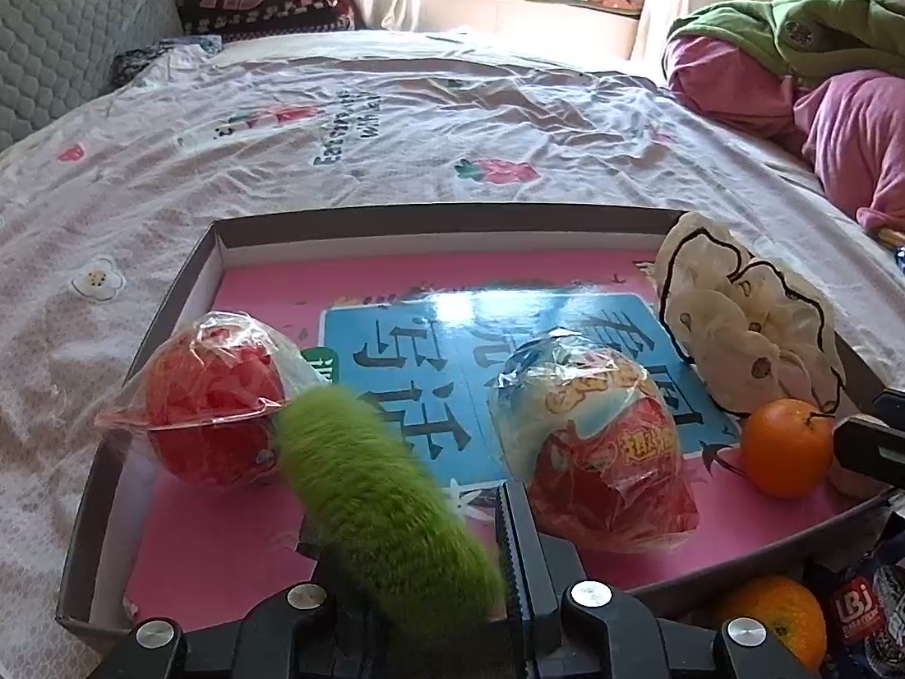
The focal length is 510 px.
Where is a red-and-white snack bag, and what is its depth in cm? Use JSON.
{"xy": [607, 454], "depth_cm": 12.0}
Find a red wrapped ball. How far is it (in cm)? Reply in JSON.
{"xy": [213, 409], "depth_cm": 12.1}
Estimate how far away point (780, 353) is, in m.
0.187
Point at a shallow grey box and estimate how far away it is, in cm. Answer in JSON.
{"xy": [85, 531], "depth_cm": 10.7}
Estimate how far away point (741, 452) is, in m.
0.175
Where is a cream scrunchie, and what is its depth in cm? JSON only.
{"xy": [743, 323], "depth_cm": 18.2}
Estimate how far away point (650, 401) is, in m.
0.130
